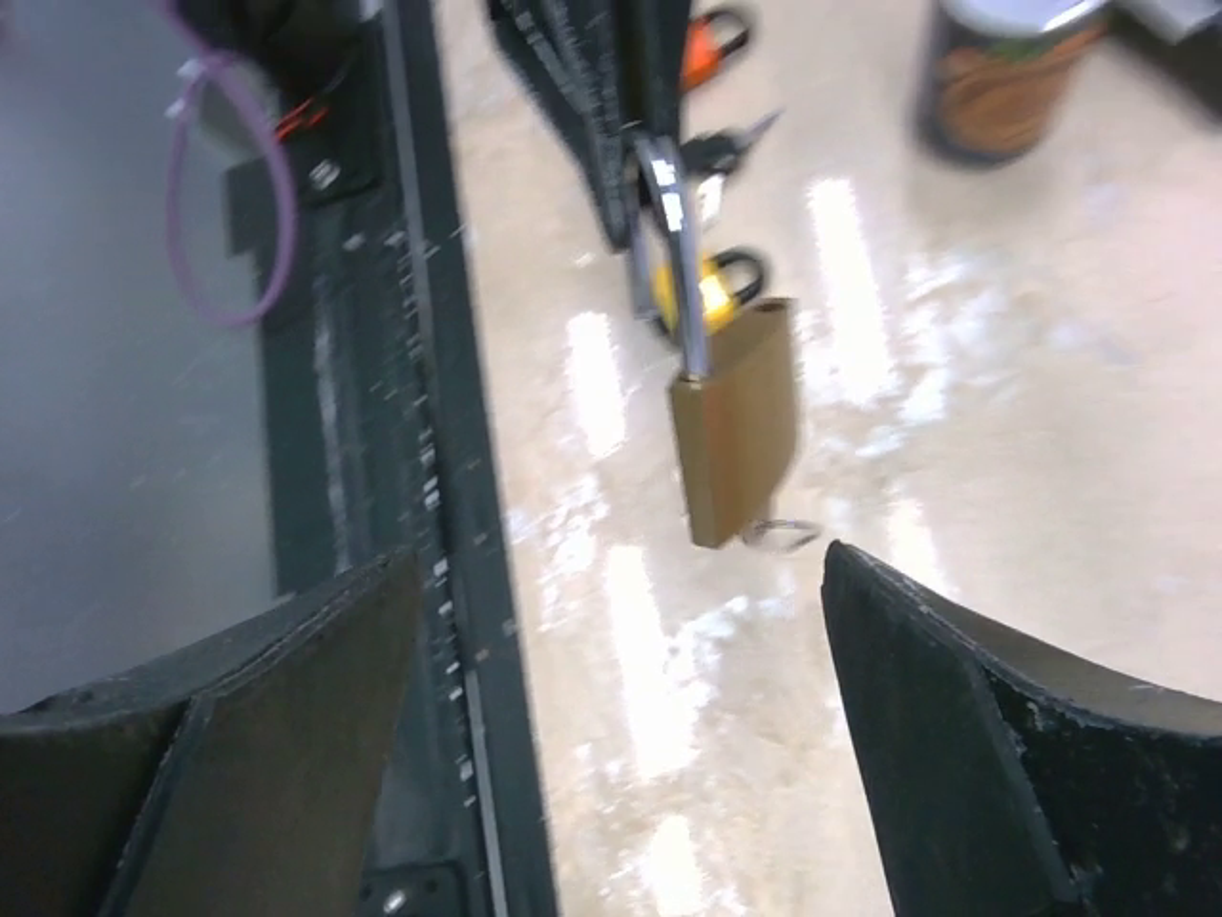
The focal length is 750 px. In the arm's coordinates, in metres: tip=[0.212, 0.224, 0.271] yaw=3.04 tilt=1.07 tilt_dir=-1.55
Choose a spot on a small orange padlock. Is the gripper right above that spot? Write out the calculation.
Small orange padlock: pixel (711, 46)
Where the gripper would land: (735, 591)
Offset right in the image ≈ -0.002 m
Offset up in the image ≈ 0.309 m
Image right, in the arm's axes = (cos(yaw), sin(yaw)) = (cos(3.04), sin(3.04)) = (-0.995, 0.101)
Image up, in the arm's axes = (-sin(yaw), cos(yaw)) = (-0.101, -0.995)
Move = offset right × image right + offset up × image up = -0.002 × (-0.995, 0.101) + 0.309 × (-0.101, -0.995) = (-0.029, -0.308) m
New position = tip + move = (0.212, 0.224) + (-0.029, -0.308) = (0.183, -0.084) m
Length of the move = √((-0.029)² + (-0.308)²) = 0.309 m
Lined up (within 0.02 m)? 0.309 ≥ 0.02, so no
